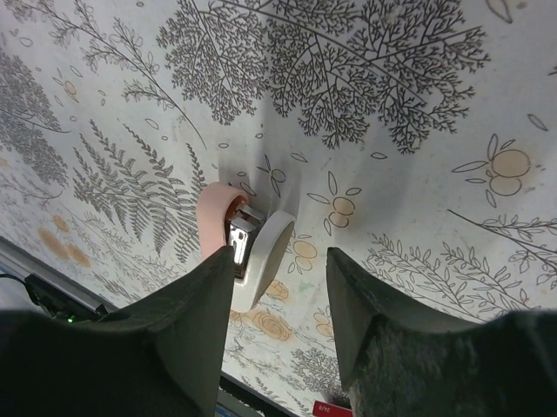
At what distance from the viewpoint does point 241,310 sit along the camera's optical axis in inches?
6.87

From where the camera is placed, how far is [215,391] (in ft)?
0.360

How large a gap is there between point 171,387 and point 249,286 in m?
0.093

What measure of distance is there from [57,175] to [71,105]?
0.268 feet

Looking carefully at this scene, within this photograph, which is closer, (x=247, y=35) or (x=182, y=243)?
(x=247, y=35)

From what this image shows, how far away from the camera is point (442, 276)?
0.140 metres

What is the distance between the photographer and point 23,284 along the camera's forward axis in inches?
18.21

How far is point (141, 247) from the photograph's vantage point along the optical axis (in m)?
0.253

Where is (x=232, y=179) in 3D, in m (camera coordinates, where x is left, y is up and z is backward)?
(0.024, 0.016, -0.166)

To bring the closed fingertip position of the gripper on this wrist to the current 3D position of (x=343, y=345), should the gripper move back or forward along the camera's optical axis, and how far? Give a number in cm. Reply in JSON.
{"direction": "back", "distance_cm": 4.0}

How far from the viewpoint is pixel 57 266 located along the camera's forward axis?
0.377 meters

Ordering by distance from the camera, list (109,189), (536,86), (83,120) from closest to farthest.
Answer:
(536,86), (83,120), (109,189)

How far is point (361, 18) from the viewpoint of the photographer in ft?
0.335

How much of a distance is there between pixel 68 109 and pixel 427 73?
19.7 centimetres

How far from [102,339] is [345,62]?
0.342ft

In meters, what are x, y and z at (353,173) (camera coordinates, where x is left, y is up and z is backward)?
(-0.028, 0.015, -0.133)

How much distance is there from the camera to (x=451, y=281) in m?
0.140

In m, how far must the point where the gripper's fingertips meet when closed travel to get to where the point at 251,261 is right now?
0.013

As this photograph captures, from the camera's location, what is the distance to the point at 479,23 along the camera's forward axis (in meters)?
0.089

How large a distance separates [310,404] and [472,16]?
0.272 m

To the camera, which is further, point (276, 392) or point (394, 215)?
point (276, 392)

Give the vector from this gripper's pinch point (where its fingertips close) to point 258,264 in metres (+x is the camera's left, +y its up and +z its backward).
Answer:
(0.010, -0.004, 0.000)

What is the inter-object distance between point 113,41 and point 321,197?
0.118 m

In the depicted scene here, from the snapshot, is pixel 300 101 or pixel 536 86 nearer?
pixel 536 86

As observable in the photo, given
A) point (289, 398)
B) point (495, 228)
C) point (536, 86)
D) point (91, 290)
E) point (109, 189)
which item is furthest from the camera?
point (91, 290)

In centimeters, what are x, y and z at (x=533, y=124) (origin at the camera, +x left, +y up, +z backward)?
(-7.2, 2.5, -9.6)

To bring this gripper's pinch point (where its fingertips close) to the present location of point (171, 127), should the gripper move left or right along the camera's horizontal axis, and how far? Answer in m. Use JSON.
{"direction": "left", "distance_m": 0.053}
